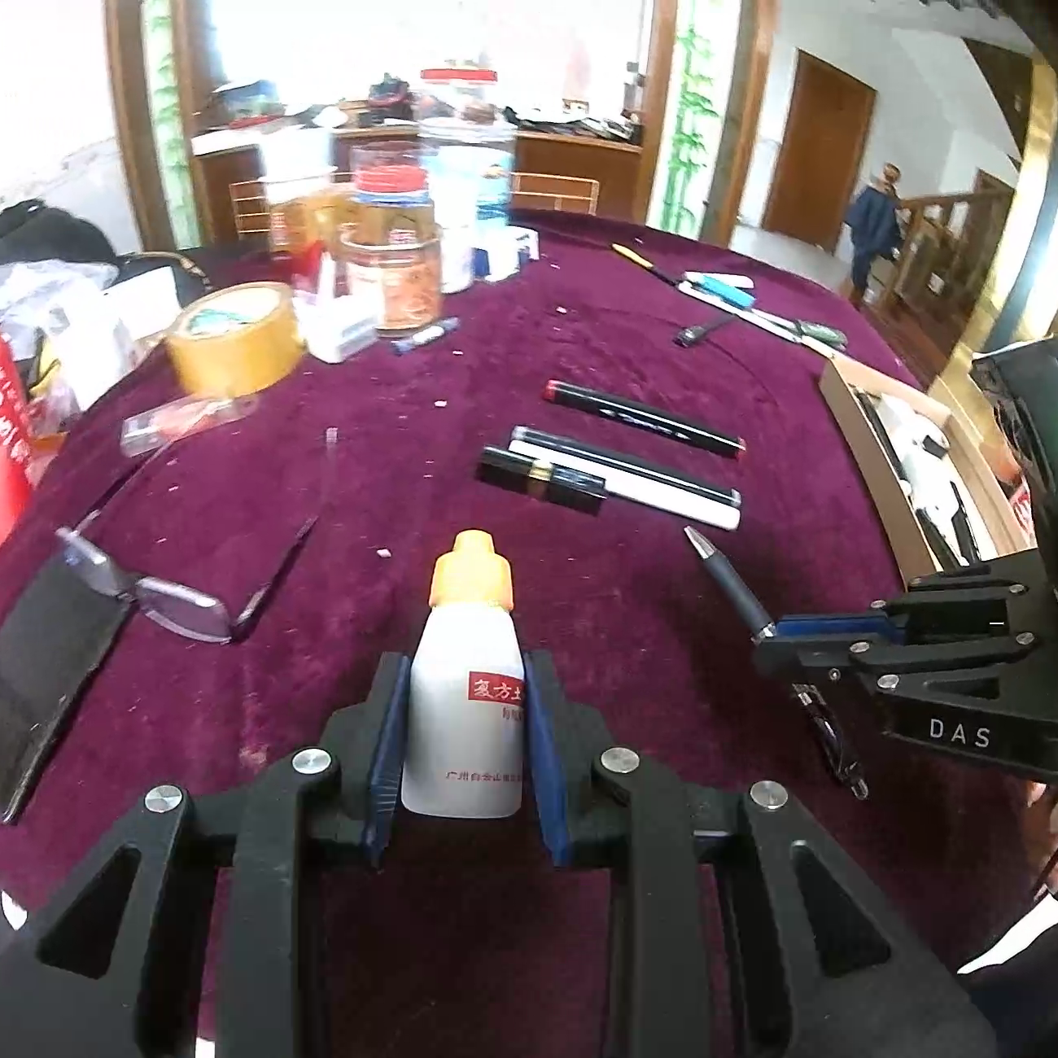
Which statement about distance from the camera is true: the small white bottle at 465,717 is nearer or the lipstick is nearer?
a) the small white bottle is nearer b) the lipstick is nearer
a
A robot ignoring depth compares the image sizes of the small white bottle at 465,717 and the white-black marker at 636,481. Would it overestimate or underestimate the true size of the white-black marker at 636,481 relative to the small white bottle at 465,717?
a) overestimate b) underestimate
b
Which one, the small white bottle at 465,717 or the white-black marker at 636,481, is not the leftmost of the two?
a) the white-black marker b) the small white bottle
a
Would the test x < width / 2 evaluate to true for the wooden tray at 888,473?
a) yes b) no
b
